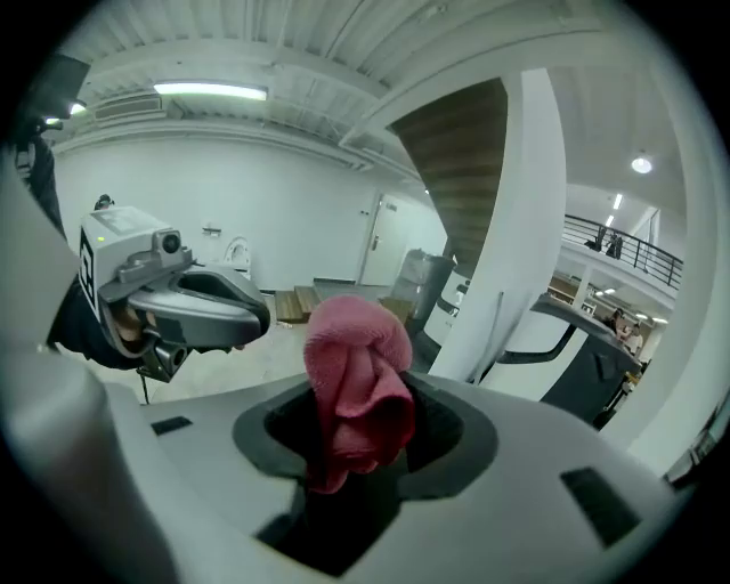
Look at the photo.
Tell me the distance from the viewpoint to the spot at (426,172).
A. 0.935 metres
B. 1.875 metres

B

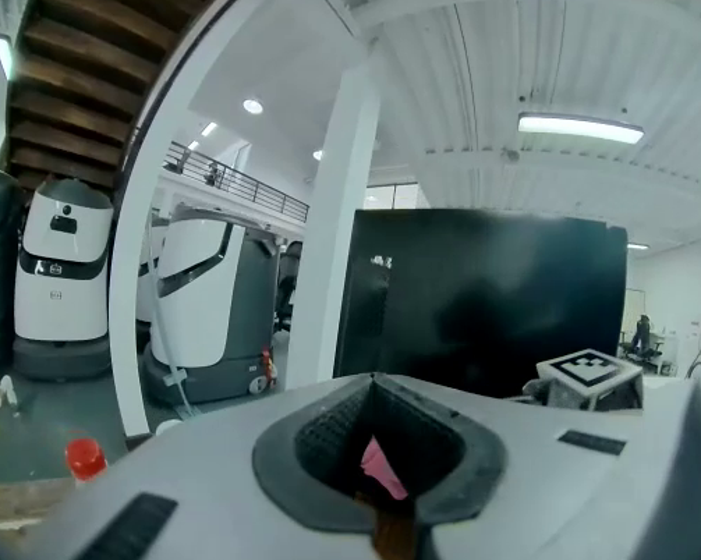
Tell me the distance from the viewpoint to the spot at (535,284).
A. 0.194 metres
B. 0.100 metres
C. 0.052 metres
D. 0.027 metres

A

